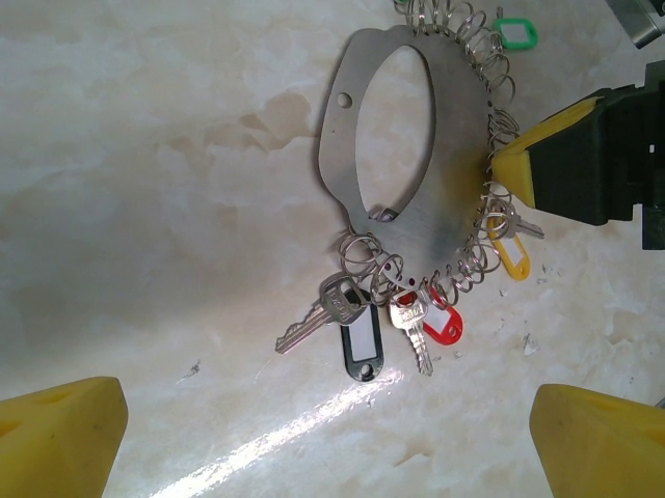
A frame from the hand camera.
- Which way — left or right — should the gripper slide to avoid the yellow-tagged key near (511, 256)? Return JSON.
- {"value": "left"}
- If the black-tagged key near (358, 348) stays put, which way does the yellow-tagged key near (511, 256) go to reach it, right or left? Return JSON.
- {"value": "left"}
- To land on the yellow-tagged key near (511, 256), should the black-tagged key near (358, 348) move up or down on screen? Return JSON.
- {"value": "up"}
